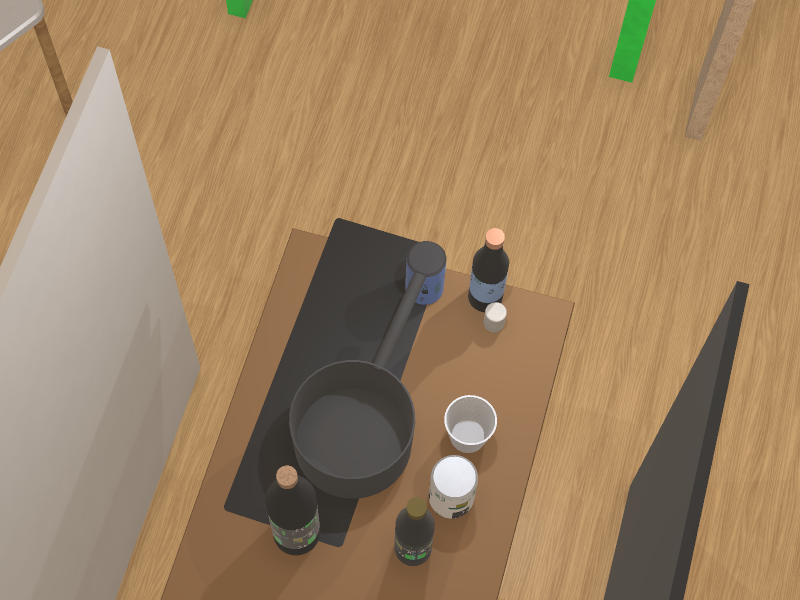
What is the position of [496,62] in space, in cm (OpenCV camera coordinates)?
(24.7, -60.7, 383.7)

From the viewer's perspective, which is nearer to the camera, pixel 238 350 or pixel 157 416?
pixel 157 416

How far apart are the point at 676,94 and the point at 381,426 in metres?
1.676

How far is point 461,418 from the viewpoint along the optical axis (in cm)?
248.6

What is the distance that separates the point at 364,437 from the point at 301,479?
0.261 m

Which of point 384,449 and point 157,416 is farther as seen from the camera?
point 157,416

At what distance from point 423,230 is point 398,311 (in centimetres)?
121.7

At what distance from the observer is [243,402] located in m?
2.505

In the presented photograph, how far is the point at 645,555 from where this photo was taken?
2.652m

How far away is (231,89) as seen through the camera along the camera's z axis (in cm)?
379.1

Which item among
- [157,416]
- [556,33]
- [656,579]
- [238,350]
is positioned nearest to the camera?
[656,579]

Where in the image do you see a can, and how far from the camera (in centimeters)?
[429,267], 247.7 centimeters

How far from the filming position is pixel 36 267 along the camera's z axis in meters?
2.220

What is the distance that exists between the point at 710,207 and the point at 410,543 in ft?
5.559

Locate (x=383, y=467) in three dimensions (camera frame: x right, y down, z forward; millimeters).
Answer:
(-27, 274, 2458)

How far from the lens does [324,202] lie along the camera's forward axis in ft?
12.017

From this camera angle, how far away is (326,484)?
7.852ft

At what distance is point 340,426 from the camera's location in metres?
2.486
